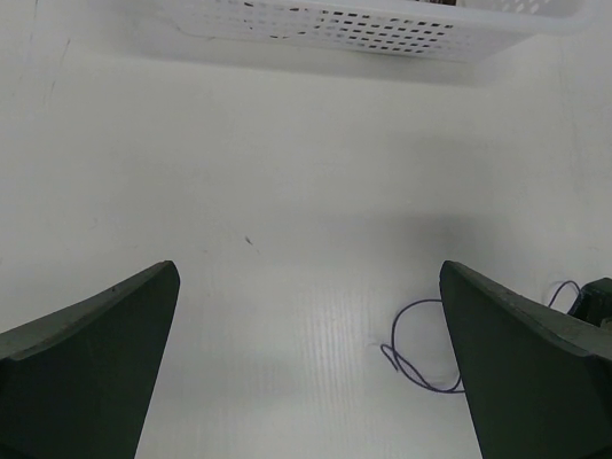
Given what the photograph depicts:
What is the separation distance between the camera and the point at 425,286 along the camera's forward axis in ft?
1.185

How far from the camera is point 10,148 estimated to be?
1.109 ft

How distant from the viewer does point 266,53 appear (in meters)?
0.386

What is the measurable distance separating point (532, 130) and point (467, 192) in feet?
0.312

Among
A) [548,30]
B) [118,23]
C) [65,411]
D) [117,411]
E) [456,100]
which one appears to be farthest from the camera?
[456,100]

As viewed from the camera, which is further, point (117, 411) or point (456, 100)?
point (456, 100)

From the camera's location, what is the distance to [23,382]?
7.3 centimetres

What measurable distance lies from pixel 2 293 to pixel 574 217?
18.23 inches

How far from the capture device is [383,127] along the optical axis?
1.269ft

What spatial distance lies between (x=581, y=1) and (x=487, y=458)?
13.41 inches

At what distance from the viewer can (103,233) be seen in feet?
1.097

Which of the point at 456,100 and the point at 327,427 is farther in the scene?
the point at 456,100

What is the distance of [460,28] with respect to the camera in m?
0.319

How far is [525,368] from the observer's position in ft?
0.301

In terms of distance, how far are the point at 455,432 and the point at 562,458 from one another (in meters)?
0.293

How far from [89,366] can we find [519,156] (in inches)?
15.75

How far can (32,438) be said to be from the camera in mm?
75

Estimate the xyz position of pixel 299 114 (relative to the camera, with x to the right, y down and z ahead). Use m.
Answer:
(-0.005, -0.097, 0.378)

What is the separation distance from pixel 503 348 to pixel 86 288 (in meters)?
0.302

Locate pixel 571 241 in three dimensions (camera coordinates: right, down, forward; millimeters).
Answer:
(234, 11, 389)

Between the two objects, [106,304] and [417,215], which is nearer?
[106,304]

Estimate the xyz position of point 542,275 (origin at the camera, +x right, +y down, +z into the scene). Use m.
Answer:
(0.202, 0.039, 0.378)

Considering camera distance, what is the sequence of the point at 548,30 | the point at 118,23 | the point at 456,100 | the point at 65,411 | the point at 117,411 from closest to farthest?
the point at 65,411
the point at 117,411
the point at 548,30
the point at 118,23
the point at 456,100
